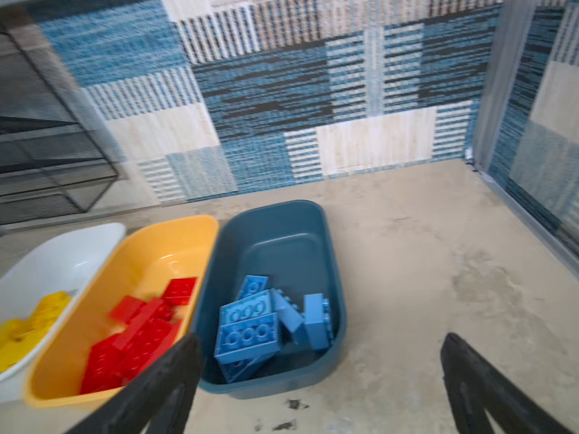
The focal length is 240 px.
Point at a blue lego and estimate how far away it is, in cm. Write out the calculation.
Position in the image: (316, 305)
Opposite edges: (314, 294), (321, 349)
Size in the image = sqrt((321 - 314)^2 + (349 - 294)^2) = 55 px
True size: about 6.0 cm
Depth = focal length * true size / size in the image = 240 * 6.0 / 55 = 26.2 cm
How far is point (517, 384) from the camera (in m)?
0.242
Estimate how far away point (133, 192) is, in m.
0.587
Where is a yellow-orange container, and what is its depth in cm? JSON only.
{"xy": [167, 252], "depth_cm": 43.2}
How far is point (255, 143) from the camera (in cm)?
53.6
